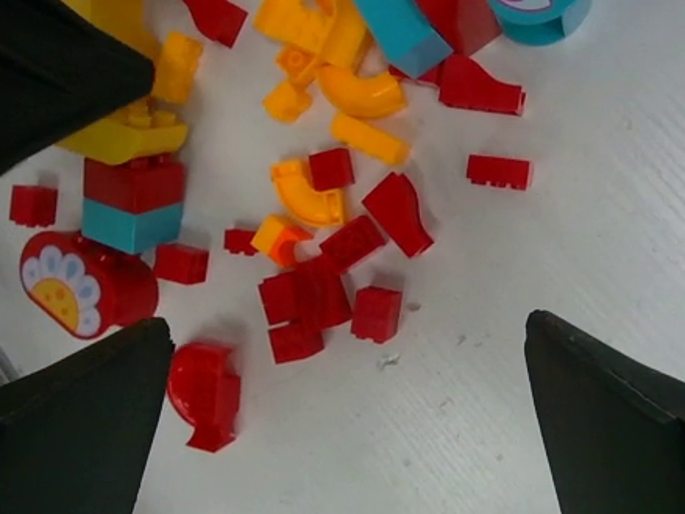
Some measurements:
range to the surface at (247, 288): 11.7 in
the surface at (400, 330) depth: 10.6 in
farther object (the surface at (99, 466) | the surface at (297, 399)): the surface at (297, 399)
